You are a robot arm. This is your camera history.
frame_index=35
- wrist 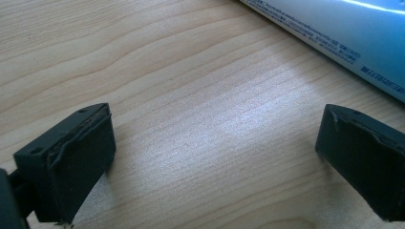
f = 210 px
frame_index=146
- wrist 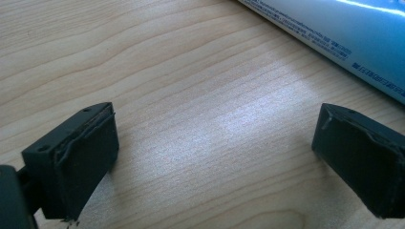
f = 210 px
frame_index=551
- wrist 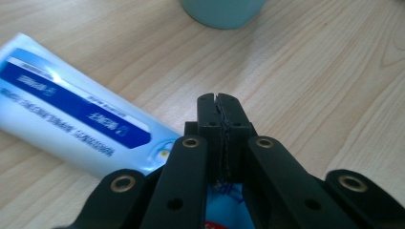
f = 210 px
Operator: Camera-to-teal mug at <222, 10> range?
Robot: Estimated at 14.4 cm.
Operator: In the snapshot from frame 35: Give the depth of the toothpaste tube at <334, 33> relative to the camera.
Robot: The toothpaste tube at <334, 33> sits about 10.4 cm away.
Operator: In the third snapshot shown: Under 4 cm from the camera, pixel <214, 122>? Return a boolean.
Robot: false
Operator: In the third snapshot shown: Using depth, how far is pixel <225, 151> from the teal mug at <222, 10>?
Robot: I get 10.7 cm.
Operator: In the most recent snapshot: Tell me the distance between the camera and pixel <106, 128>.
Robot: That's 10.0 cm.
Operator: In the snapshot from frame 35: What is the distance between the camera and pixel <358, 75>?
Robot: Its depth is about 11.2 cm.
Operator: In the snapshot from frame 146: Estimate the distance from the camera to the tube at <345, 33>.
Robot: I'd estimate 10.2 cm.
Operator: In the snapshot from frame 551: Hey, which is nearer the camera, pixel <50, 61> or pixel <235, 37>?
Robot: Pixel <50, 61> is the nearer one.
